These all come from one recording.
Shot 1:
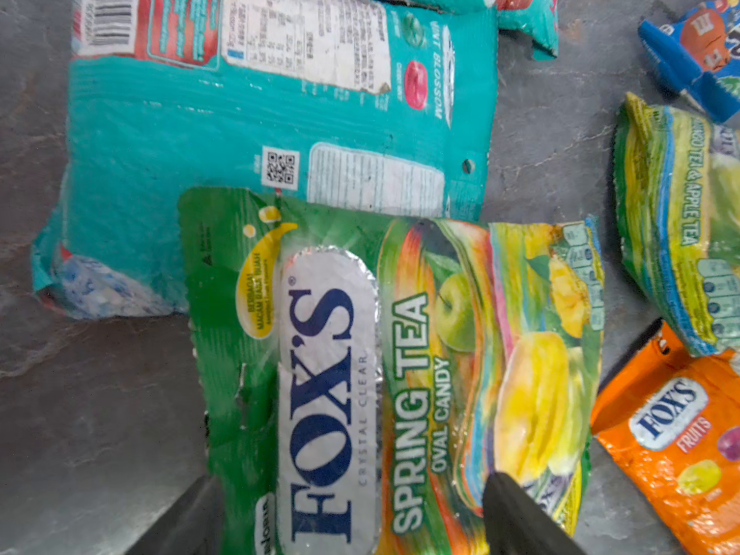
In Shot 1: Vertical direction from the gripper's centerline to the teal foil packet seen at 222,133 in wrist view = Up.
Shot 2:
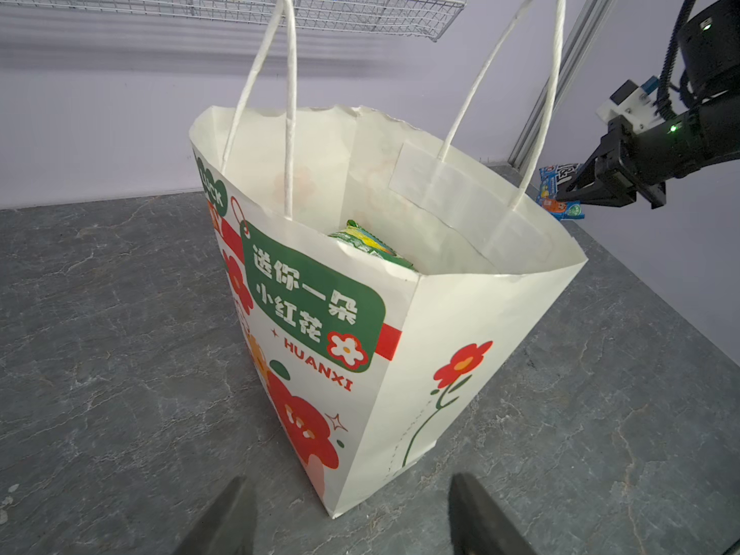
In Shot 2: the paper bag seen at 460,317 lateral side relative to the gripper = Right.
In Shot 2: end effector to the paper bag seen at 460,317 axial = 0.087 meters.
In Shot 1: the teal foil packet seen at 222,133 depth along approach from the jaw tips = 0.060 meters.
